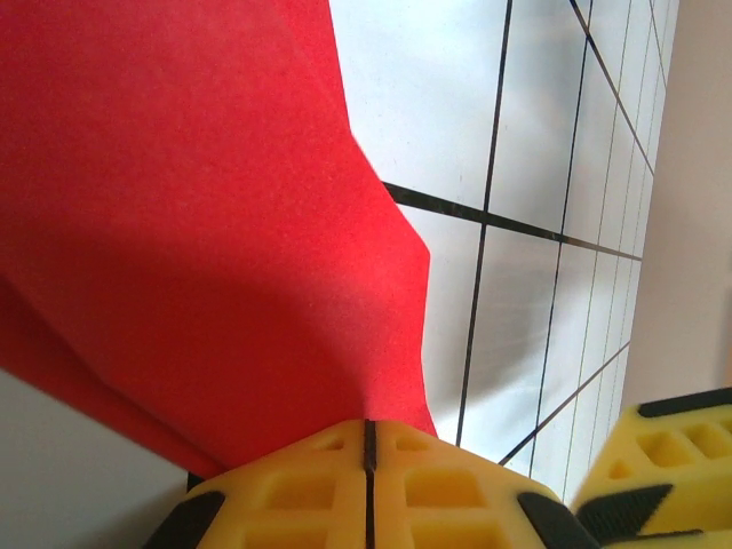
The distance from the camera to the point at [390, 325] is 10cm.
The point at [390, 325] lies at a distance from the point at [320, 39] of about 6cm.
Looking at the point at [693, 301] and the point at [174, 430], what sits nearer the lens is the point at [174, 430].
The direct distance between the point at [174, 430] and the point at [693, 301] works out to 67cm.
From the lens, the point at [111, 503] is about 6cm away.
